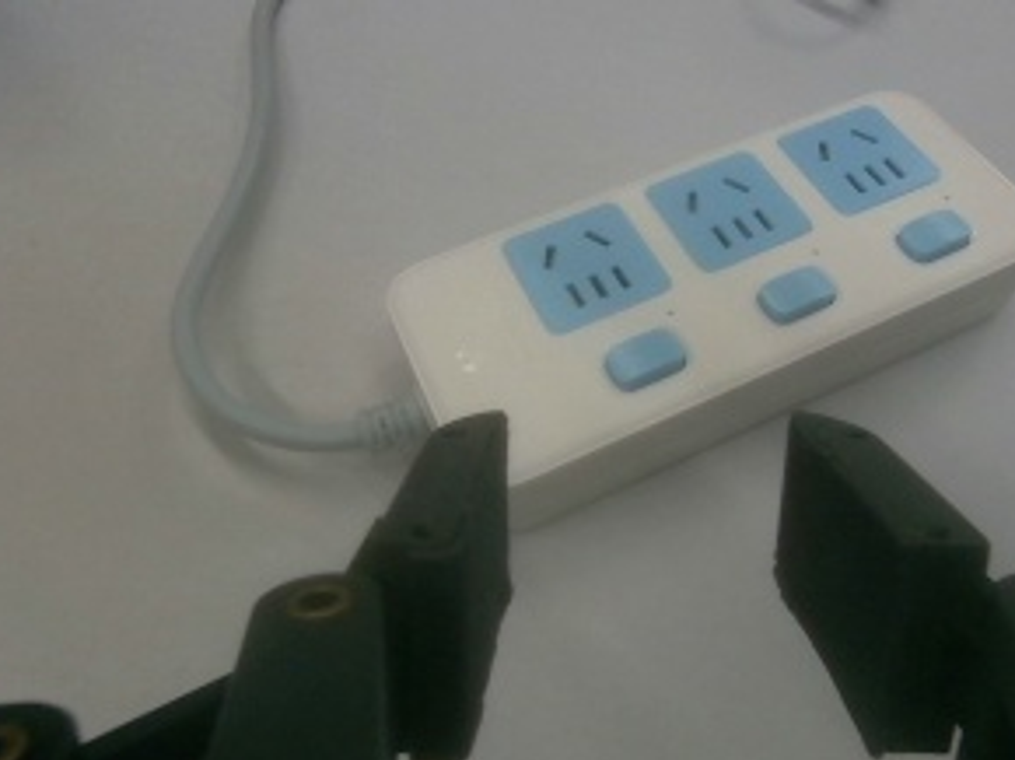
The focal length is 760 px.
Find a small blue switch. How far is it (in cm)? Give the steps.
Location: (649, 358)
Opposite edges: (609, 374), (680, 345)
Apparent size = √((680 - 609)² + (374 - 345)²) = 77 px
Physical size ≈ 1.8 cm
Depth = focal length · physical size / apparent size = 760 · 1.8 / 77 = 17.8 cm
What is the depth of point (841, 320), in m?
0.184
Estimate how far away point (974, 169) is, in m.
0.206
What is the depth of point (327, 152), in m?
0.262
